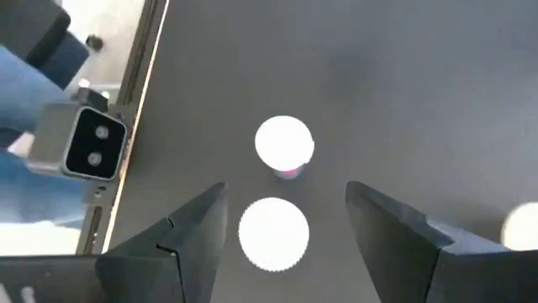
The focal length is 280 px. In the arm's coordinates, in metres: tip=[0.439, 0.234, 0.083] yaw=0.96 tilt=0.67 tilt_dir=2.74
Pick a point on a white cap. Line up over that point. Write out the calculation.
White cap: at (282, 140)
Where the gripper would land: (303, 213)
Error right in the picture ≈ -0.006 m
Error up in the picture ≈ 0.031 m
Picture right, in the arm's axes = (cos(yaw), sin(yaw)) = (cos(0.96), sin(0.96)) = (0.574, 0.819)
Picture up, in the arm's axes = (-sin(yaw), cos(yaw)) = (-0.819, 0.574)
Move = error right * picture right + error up * picture up = -0.006 * (0.574, 0.819) + 0.031 * (-0.819, 0.574) = (-0.029, 0.013) m
New position = tip + move = (0.439, 0.234) + (-0.029, 0.013) = (0.410, 0.247) m
Distance to move = sqrt((-0.029)^2 + 0.013^2) = 0.032 m
Lined up before the move (within 0.02 m)? 0.032 >= 0.02, so no
